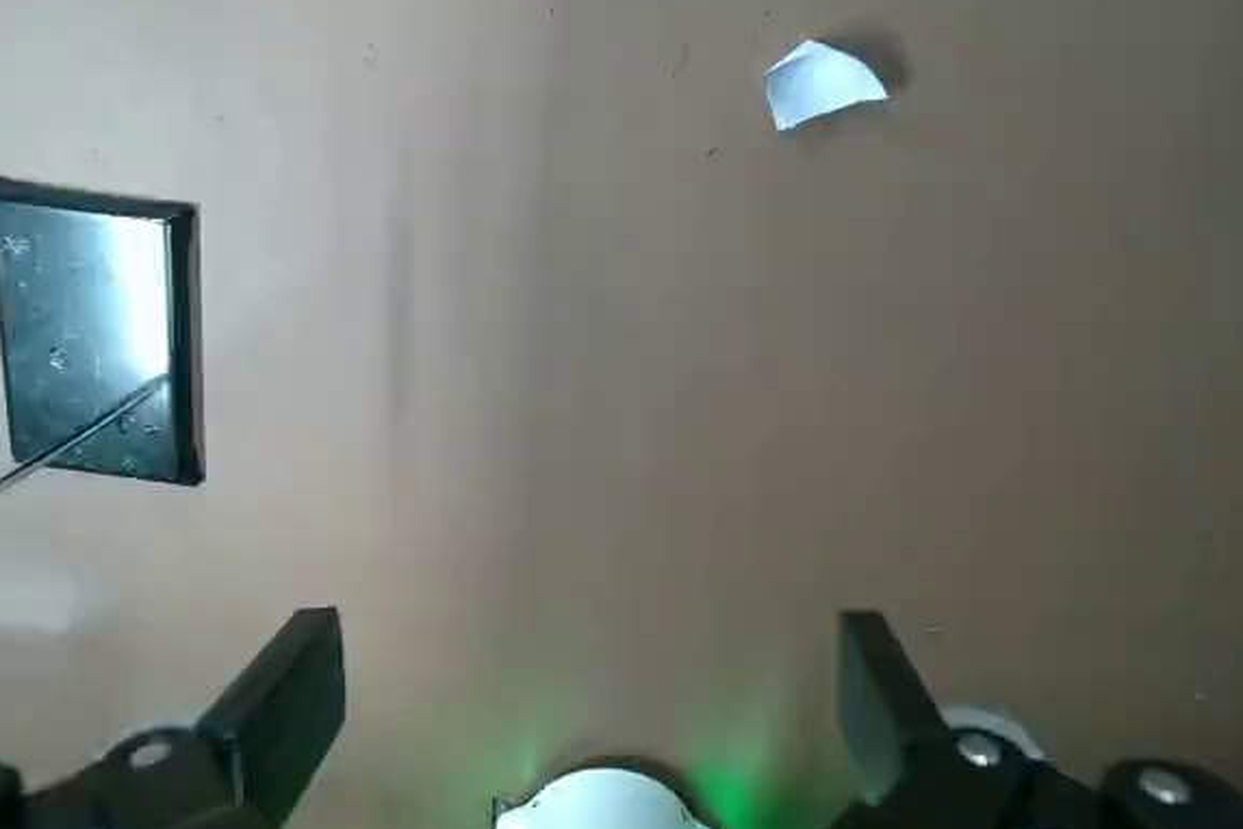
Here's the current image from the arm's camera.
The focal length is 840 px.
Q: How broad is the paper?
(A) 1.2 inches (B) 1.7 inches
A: B
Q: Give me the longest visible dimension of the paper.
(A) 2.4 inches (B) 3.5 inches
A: A
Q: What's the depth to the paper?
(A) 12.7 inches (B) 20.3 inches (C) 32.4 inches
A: B
